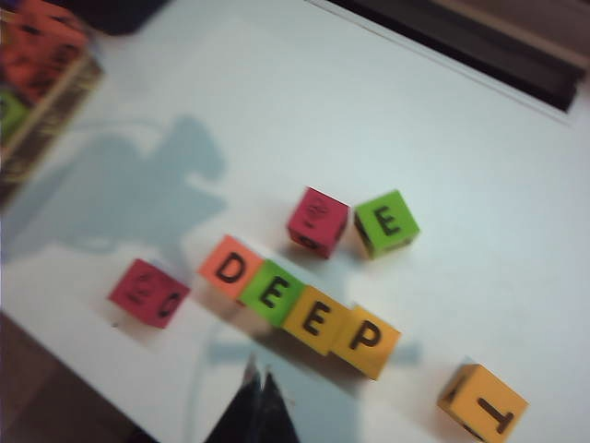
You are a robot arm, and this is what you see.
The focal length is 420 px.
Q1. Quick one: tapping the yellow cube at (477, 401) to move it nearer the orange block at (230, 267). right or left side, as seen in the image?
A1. right

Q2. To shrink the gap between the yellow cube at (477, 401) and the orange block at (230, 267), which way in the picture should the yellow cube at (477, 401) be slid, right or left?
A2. left

